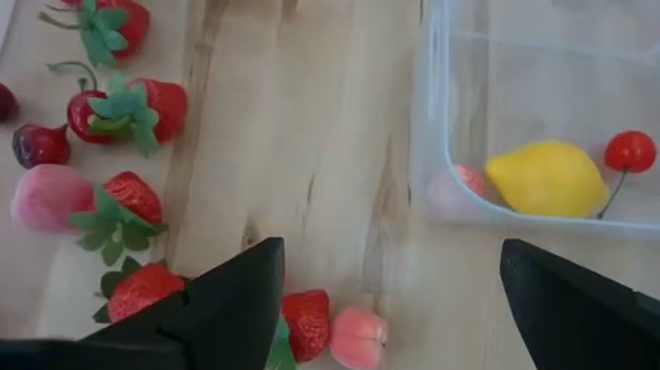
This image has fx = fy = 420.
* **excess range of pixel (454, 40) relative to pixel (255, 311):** 17 centimeters
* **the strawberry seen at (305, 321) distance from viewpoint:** 19 centimeters
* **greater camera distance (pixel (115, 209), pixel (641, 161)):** Pixel (641, 161)
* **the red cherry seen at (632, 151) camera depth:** 22 centimeters
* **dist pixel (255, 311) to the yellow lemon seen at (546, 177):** 17 centimeters
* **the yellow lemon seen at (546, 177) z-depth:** 20 centimeters
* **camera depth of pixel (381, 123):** 24 centimeters
